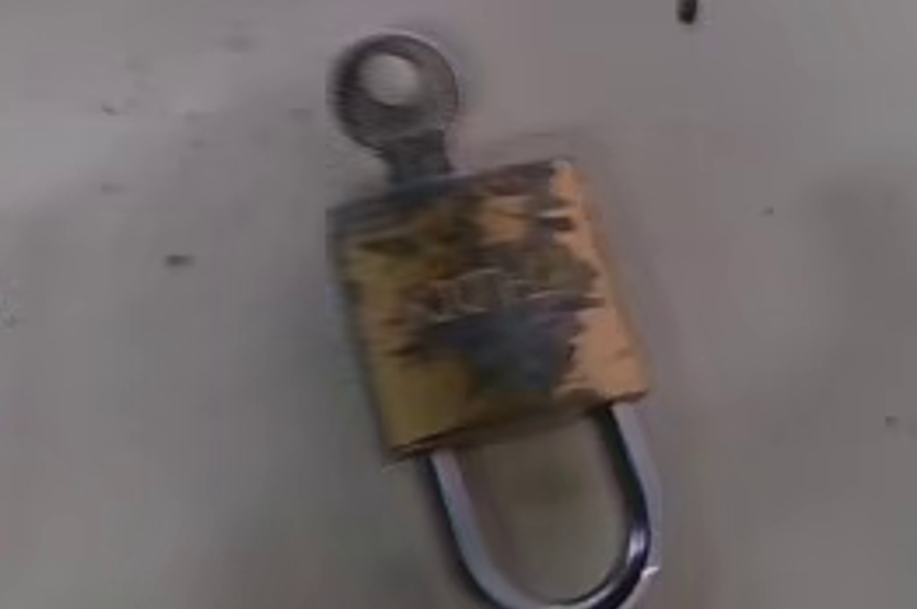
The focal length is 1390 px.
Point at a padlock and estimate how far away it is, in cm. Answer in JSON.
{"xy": [477, 281], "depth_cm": 12.2}
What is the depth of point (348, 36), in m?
0.137
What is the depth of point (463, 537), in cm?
11.6
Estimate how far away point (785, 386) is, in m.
0.120
